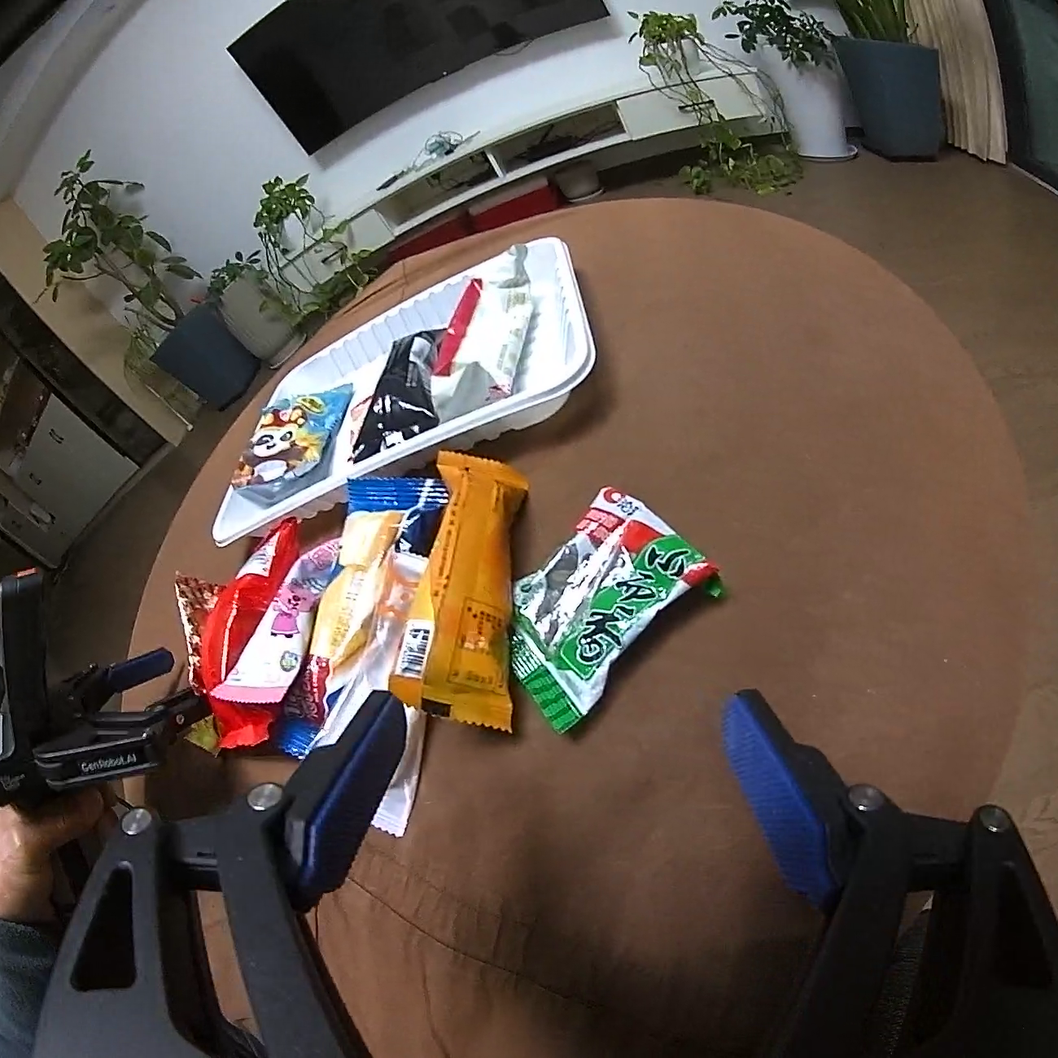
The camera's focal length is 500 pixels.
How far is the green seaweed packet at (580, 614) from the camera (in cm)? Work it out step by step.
Physical span ≈ 7.7 cm
Endpoints: (513, 676), (674, 531)
Apparent span = √((674 - 513)² + (676 - 531)²) = 217 px
Distance from the camera = focal length · physical span / apparent span = 500 · 7.7 / 217 = 17.7 cm
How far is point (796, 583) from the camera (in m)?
0.16
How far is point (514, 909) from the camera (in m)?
0.14
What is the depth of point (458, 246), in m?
0.45
